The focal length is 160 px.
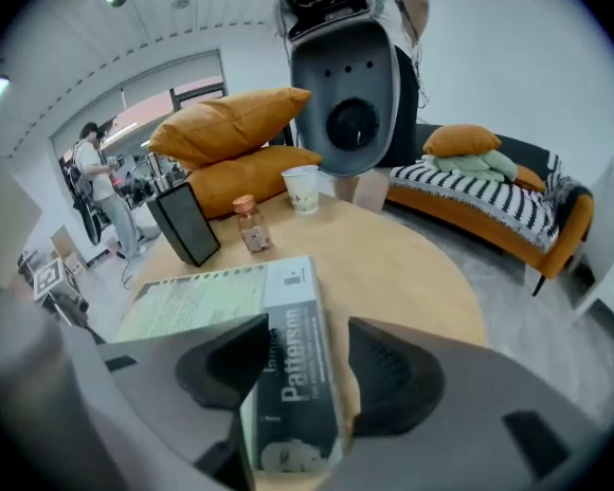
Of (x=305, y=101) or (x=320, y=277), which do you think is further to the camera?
(x=305, y=101)

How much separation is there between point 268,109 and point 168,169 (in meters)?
3.490

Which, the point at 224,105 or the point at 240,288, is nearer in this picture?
the point at 240,288

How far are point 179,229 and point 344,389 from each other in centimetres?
27.5

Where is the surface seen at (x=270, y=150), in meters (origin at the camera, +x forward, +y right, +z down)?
(0.389, -0.099, -0.255)

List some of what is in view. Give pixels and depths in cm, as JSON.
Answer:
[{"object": "book", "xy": [222, 301], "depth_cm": 12.2}]

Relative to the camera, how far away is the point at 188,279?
0.458 ft

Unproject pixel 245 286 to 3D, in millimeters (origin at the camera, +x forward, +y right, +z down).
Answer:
(131, -53, 35)

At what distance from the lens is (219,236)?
0.316 m

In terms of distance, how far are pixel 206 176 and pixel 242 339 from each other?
0.372 m

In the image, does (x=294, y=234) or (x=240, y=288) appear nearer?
(x=240, y=288)

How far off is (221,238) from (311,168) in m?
0.233

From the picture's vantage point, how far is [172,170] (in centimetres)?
240.1

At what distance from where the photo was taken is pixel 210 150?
289 millimetres

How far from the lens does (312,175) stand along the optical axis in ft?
0.923

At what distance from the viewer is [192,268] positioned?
9.63 inches

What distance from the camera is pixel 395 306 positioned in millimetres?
139

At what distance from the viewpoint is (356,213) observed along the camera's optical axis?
0.977ft
